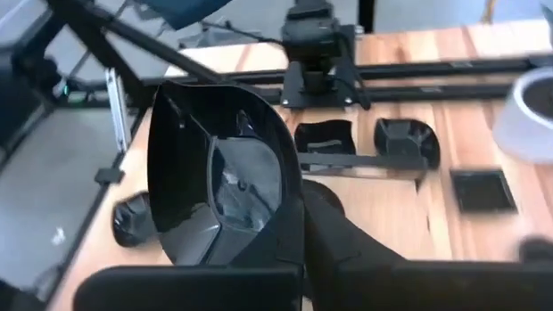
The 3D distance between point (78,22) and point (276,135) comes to 19.1 inches.
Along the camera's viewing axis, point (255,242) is 2.6 inches out.
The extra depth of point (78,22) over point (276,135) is 12.6 inches.
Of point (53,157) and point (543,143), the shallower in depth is point (543,143).
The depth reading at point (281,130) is 4.6 inches.
